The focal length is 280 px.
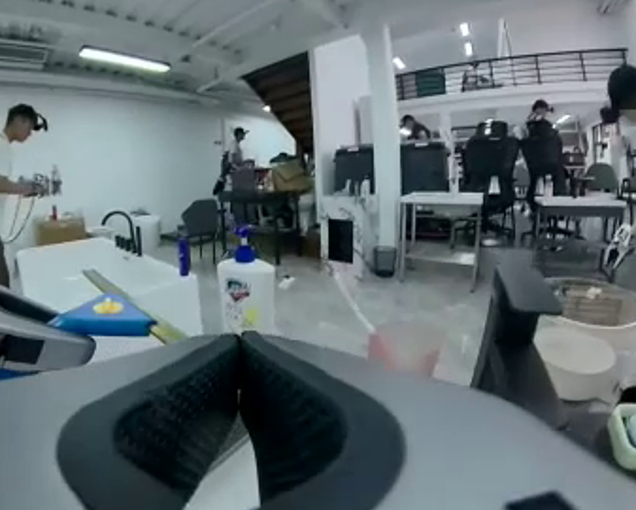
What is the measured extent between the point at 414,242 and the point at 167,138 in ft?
14.243

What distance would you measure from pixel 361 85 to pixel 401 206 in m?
2.771

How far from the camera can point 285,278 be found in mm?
3076

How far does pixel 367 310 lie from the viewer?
2.466 m

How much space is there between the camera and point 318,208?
3830 mm

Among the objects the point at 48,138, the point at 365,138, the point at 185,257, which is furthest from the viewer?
the point at 365,138

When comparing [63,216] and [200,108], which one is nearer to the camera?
[63,216]

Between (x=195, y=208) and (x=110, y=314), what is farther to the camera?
(x=195, y=208)

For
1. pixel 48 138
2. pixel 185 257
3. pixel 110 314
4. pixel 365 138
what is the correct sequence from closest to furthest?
pixel 110 314, pixel 185 257, pixel 48 138, pixel 365 138

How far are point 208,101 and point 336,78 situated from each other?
244.3 centimetres

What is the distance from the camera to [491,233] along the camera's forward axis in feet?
11.073

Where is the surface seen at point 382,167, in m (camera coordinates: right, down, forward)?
(0.729, -0.934, 3.099)

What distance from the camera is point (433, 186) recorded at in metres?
3.225

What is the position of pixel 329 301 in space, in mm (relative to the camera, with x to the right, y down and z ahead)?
(105, 414, 2653)

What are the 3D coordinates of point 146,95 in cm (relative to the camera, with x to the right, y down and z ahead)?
(-283.9, -266.7, 372.5)

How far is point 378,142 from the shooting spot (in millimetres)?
3043

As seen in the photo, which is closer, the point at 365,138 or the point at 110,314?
the point at 110,314

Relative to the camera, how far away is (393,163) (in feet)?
9.993

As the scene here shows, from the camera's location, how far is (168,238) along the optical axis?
4596mm

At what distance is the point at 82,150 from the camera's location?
314.7 centimetres

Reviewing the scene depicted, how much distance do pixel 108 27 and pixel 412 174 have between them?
3875mm

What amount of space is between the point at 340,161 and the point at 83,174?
3.846 m

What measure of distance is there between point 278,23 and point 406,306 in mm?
3536
